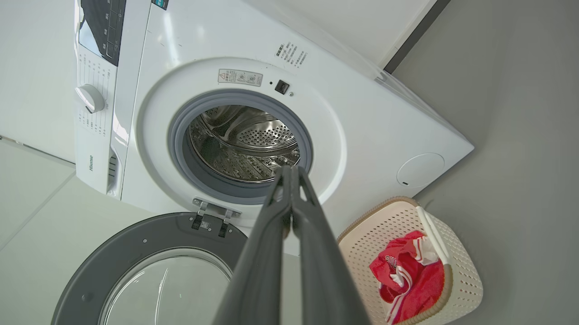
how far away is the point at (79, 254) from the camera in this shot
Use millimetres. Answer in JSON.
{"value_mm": 1077}
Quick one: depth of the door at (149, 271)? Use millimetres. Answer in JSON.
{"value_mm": 508}
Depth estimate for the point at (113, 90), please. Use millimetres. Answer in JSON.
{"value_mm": 430}
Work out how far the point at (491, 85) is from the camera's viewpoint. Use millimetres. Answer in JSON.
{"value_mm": 556}
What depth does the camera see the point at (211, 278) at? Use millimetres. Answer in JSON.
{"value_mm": 556}
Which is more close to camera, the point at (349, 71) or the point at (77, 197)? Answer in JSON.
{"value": "point at (349, 71)"}
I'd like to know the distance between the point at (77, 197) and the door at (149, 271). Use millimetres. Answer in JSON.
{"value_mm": 1221}
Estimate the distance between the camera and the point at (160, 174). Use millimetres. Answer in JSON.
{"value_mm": 587}
